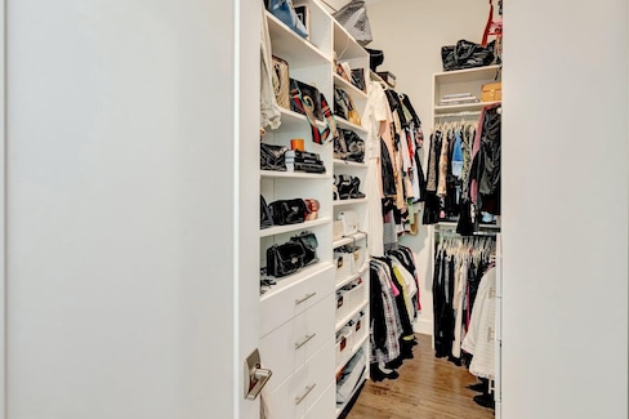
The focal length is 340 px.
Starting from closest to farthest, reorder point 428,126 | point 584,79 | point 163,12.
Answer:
point 163,12 → point 584,79 → point 428,126

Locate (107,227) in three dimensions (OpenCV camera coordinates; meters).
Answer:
(-0.27, 0.02, 0.46)

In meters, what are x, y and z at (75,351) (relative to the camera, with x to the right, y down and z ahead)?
(-0.29, 0.17, 0.44)

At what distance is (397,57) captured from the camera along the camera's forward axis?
311cm

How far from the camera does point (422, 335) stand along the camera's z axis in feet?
10.2

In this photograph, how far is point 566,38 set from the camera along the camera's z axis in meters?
1.03

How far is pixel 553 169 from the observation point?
107cm

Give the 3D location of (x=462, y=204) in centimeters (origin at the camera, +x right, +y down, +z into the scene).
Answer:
(117, -5, 258)

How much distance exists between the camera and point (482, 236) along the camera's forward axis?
271 centimetres

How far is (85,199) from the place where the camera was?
1.44ft

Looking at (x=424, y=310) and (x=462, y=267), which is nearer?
(x=462, y=267)

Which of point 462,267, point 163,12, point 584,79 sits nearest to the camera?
point 163,12

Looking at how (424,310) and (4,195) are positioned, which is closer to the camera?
(4,195)

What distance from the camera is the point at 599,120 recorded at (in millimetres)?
996

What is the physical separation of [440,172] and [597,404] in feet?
6.28

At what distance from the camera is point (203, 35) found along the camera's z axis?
60cm

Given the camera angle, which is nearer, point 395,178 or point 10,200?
point 10,200

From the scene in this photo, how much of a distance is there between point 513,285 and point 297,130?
4.13 ft

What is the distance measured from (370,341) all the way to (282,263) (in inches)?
52.0

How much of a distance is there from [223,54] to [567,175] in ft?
3.62

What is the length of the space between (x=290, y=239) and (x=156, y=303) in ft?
4.20

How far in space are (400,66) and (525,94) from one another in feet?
7.34

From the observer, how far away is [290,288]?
148cm
